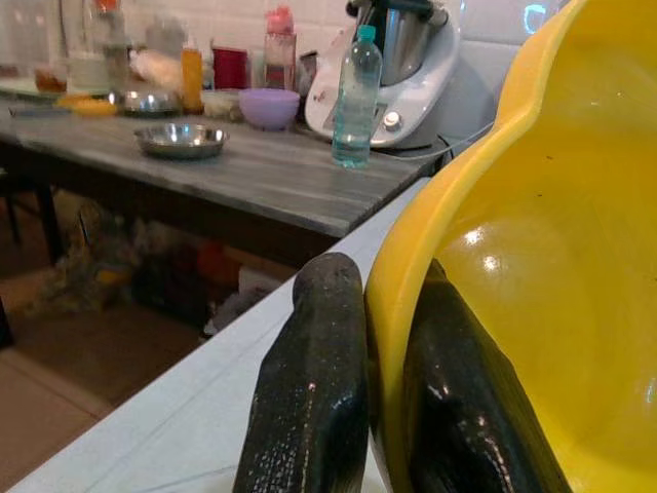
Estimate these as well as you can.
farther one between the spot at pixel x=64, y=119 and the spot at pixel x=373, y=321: The spot at pixel x=64, y=119
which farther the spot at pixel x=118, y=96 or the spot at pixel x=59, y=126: The spot at pixel x=118, y=96
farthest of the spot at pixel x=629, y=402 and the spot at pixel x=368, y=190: The spot at pixel x=368, y=190
